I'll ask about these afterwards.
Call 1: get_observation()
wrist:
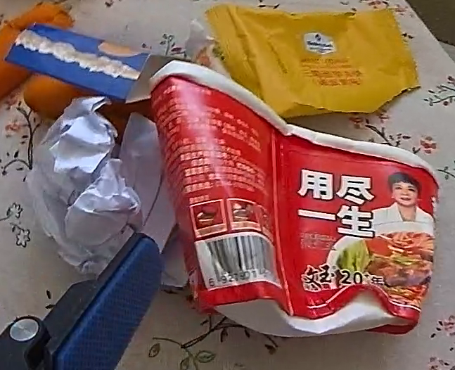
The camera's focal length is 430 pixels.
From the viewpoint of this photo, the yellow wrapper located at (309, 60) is 22.8 centimeters away.
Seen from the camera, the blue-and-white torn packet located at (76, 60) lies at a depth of 15.2 centimeters.
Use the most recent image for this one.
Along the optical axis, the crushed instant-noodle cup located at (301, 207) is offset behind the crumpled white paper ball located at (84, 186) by 4.2 centimeters.
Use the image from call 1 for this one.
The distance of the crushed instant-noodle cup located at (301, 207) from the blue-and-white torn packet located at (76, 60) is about 10.6 centimeters.
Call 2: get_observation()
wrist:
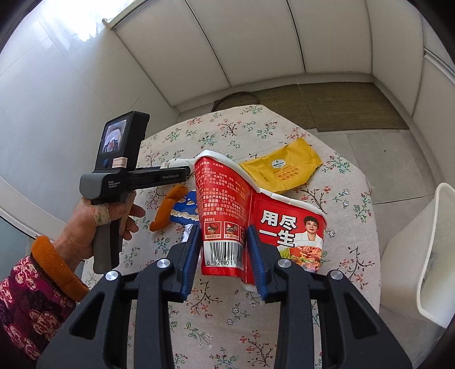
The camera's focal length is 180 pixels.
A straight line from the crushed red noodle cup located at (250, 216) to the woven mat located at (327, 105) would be 77.0 centimeters long.
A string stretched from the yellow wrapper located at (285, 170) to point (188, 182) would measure 17.0 centimeters.
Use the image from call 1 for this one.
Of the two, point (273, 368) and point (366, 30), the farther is point (366, 30).
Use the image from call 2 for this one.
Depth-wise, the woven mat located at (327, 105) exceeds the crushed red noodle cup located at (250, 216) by 49.2 centimeters.
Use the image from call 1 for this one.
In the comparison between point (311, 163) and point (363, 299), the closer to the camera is point (363, 299).
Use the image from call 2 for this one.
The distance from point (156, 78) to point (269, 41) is 63.0 centimeters.
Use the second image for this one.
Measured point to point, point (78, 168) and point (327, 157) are 71.6 centimeters apart.
